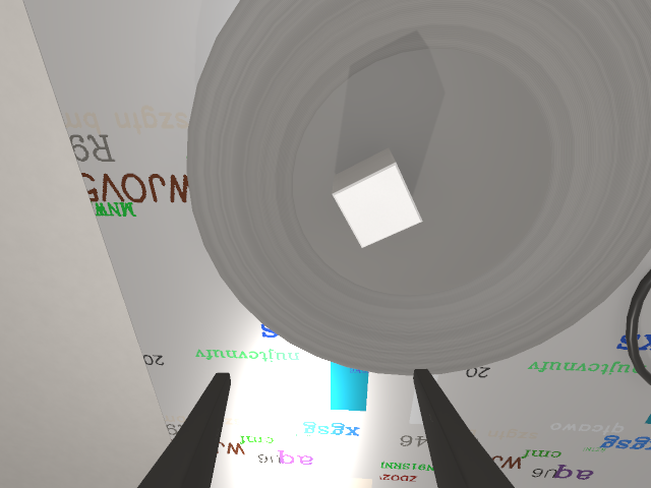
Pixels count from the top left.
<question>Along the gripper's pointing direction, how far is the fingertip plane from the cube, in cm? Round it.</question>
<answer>Approx. 9 centimeters.</answer>
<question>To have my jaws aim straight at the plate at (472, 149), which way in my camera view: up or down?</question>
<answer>Up.</answer>
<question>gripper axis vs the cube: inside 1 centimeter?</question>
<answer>No.</answer>
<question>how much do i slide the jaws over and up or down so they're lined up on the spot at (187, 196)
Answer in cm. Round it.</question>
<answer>8 centimeters left, 0 centimeters up.</answer>
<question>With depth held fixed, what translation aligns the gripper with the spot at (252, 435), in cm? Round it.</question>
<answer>6 centimeters left, 23 centimeters down.</answer>
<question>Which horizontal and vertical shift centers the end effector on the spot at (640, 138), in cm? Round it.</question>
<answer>16 centimeters right, 4 centimeters up.</answer>
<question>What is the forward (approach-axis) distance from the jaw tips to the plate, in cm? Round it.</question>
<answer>Approx. 12 centimeters.</answer>
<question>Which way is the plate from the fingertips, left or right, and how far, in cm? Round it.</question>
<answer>8 centimeters right.</answer>
